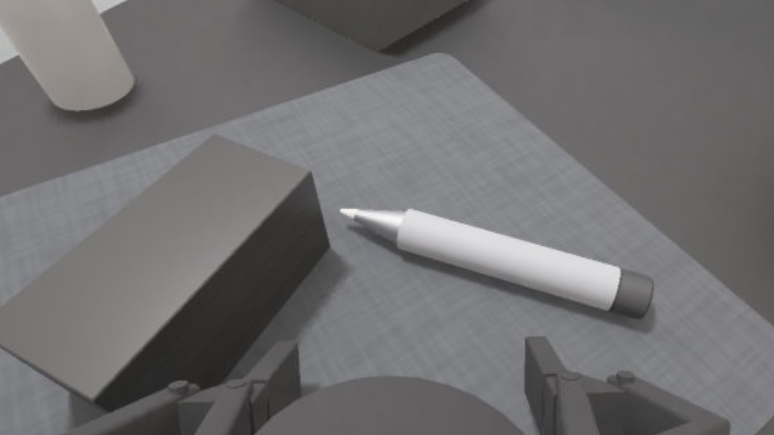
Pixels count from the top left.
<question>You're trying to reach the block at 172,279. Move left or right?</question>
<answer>left</answer>
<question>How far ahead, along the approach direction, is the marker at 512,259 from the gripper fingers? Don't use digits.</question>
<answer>three centimetres</answer>
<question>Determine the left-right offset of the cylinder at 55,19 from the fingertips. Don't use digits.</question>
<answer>seventeen centimetres to the left</answer>
